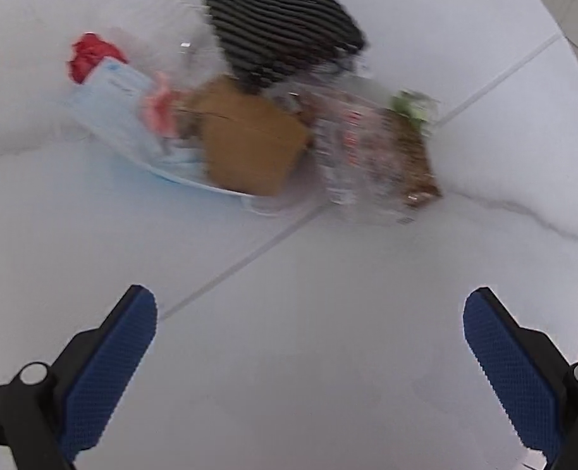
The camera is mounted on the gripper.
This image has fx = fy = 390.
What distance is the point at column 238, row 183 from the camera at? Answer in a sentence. Looking through the camera, the point at column 238, row 183 is about 25.5 centimetres away.
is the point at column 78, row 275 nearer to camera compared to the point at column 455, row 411 no
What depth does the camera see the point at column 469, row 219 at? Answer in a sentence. From the lens, the point at column 469, row 219 is about 27.2 centimetres away.
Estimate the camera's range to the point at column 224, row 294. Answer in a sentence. The z-distance from the camera to the point at column 224, row 294 is 25.5 centimetres.
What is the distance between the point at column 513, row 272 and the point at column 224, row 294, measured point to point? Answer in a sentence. The segment joining the point at column 513, row 272 and the point at column 224, row 294 has a length of 20.8 centimetres.
